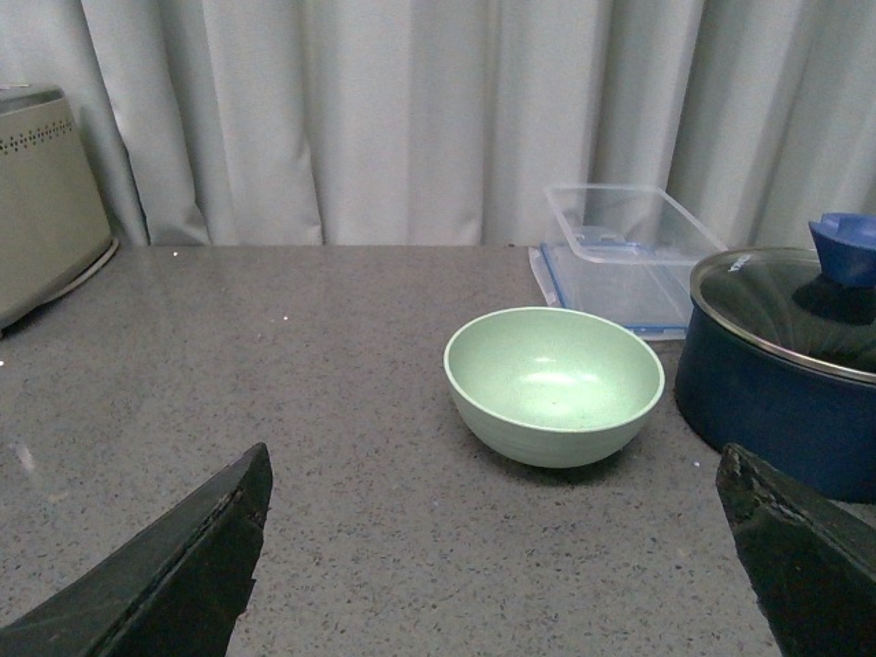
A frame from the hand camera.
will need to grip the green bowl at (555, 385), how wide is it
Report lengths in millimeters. For the green bowl at (555, 385), the width is 127 mm.
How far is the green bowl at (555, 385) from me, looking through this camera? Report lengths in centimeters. Measured from the camera, the green bowl at (555, 385) is 40.2 cm away.
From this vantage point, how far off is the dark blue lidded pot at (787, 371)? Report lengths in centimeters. The range from the camera to the dark blue lidded pot at (787, 371) is 30.0 cm.
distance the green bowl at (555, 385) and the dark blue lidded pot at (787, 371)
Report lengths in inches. The 3D distance between the green bowl at (555, 385) and the dark blue lidded pot at (787, 371) comes to 5.9 in.
